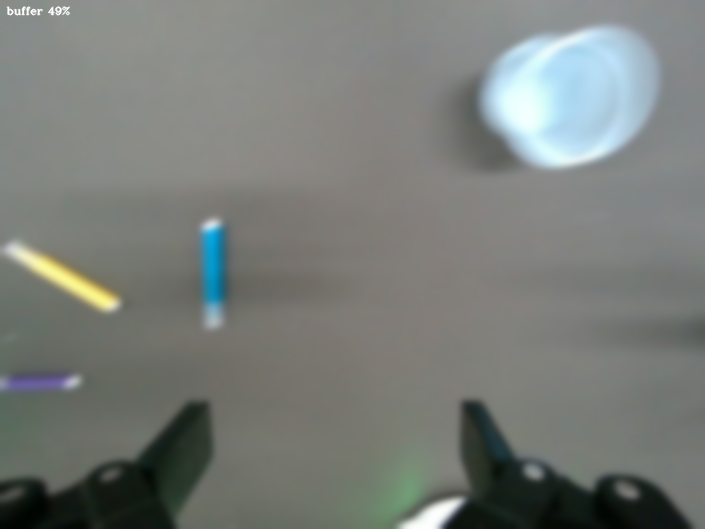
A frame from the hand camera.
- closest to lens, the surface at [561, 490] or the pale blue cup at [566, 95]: the surface at [561, 490]
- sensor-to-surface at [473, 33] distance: 37 centimeters
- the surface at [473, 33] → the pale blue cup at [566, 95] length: 10 centimeters
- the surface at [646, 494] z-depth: 9 centimeters
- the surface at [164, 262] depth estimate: 48 centimeters
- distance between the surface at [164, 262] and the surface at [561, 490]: 47 centimeters
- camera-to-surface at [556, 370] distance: 51 centimeters
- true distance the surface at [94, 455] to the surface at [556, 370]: 66 centimeters
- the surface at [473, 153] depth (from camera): 41 centimeters
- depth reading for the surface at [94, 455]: 63 centimeters
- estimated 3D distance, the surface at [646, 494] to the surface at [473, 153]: 36 centimeters
